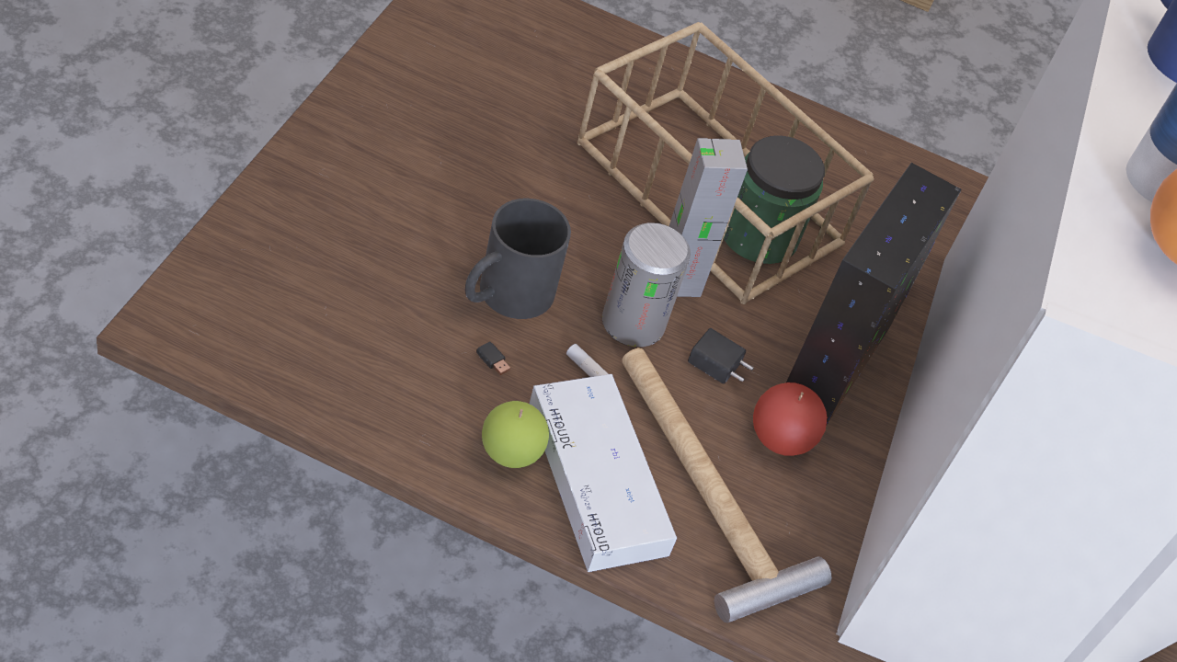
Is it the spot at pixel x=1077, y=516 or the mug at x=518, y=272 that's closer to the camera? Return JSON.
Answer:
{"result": "spot at pixel x=1077, y=516"}
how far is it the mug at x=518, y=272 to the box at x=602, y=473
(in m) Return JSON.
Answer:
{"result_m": 0.2}
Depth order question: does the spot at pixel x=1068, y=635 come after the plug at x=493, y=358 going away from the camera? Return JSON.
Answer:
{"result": false}
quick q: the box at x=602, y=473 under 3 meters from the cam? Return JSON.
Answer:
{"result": true}
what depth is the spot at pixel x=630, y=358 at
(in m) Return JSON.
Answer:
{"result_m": 1.6}
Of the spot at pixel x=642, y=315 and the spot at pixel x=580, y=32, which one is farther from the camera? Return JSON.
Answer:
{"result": "spot at pixel x=580, y=32"}
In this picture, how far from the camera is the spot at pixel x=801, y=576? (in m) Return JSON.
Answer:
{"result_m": 1.5}
